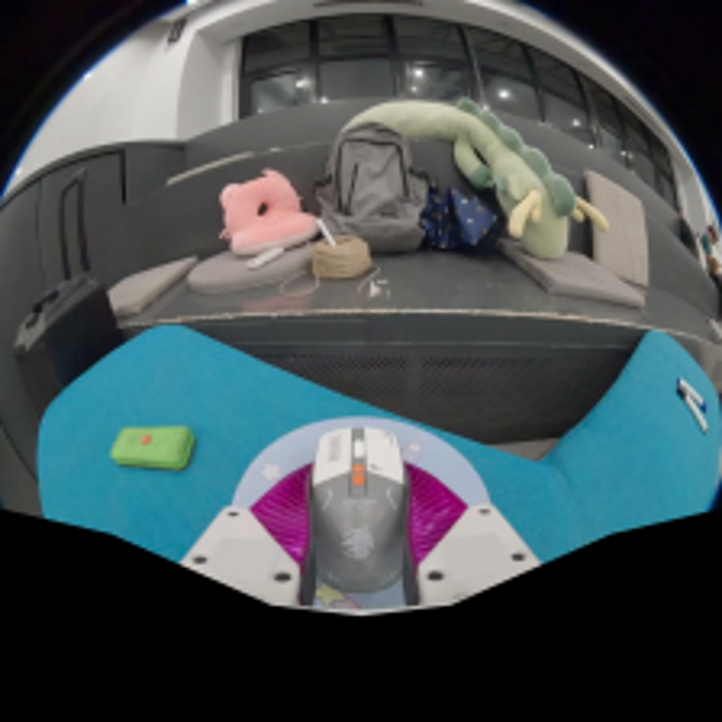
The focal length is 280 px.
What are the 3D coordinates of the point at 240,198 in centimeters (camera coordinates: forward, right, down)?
(74.6, -39.5, -52.7)

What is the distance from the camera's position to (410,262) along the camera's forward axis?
0.749m

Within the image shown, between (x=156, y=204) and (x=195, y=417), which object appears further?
(x=156, y=204)

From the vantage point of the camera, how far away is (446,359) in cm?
52.2

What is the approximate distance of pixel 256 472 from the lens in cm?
21.7

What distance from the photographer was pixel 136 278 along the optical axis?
824 millimetres

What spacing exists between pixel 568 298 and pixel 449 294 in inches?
13.01

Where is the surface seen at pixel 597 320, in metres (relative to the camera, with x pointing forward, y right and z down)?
(0.452, 0.525, -0.087)

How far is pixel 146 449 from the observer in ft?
0.681

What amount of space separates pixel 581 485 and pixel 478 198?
871mm

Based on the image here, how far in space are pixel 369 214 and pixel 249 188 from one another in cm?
42.1

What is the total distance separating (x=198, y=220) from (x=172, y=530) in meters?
1.149

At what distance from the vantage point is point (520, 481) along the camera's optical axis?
0.660 feet

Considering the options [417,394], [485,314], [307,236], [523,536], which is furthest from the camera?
[307,236]

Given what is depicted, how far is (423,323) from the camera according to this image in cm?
49.2

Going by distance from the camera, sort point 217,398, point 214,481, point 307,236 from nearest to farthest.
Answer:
point 214,481, point 217,398, point 307,236

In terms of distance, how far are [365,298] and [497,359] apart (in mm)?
289

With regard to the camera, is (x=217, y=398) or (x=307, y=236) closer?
(x=217, y=398)

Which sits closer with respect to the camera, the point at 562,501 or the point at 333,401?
the point at 562,501

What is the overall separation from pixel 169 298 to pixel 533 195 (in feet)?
3.445

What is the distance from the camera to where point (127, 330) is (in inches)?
21.06

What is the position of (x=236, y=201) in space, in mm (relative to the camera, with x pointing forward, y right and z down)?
(745, -404, -515)

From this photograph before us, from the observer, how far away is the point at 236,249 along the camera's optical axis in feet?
2.458
